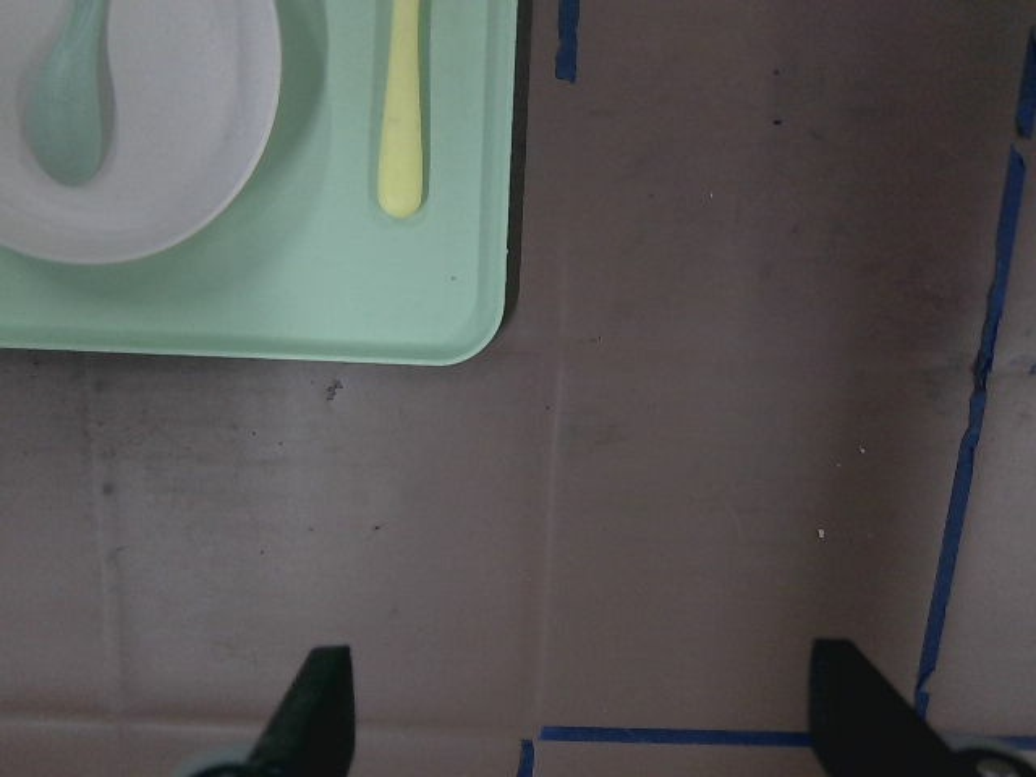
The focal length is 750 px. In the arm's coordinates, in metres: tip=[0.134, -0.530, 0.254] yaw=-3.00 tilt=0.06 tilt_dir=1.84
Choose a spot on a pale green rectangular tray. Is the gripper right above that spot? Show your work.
Pale green rectangular tray: at (303, 274)
Spot straight below the gripper: (541, 422)
Error right in the image ≈ -0.123 m
Error up in the image ≈ 0.083 m
Image right, in the arm's axes = (cos(yaw), sin(yaw)) = (cos(-3.00), sin(-3.00)) = (-0.990, -0.141)
Image up, in the arm's axes = (-sin(yaw), cos(yaw)) = (0.141, -0.990)
Move = error right * image right + error up * image up = -0.123 * (-0.990, -0.141) + 0.083 * (0.141, -0.990) = (0.133, -0.065) m
Target = tip + move = (0.134, -0.530) + (0.133, -0.065) = (0.267, -0.595) m
Distance to move = sqrt(0.133^2 + (-0.065)^2) = 0.148 m
Lined up (within 0.02 m)? 0.148 >= 0.02, so no
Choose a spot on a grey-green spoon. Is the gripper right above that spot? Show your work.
Grey-green spoon: at (67, 97)
Spot straight below the gripper: (541, 422)
Error right in the image ≈ -0.232 m
Error up in the image ≈ 0.171 m
Image right, in the arm's axes = (cos(yaw), sin(yaw)) = (cos(-3.00), sin(-3.00)) = (-0.990, -0.141)
Image up, in the arm's axes = (-sin(yaw), cos(yaw)) = (0.141, -0.990)
Move = error right * image right + error up * image up = -0.232 * (-0.990, -0.141) + 0.171 * (0.141, -0.990) = (0.254, -0.137) m
Target = tip + move = (0.134, -0.530) + (0.254, -0.137) = (0.388, -0.667) m
Distance to move = sqrt(0.254^2 + (-0.137)^2) = 0.289 m
Lined up (within 0.02 m)? 0.289 >= 0.02, so no
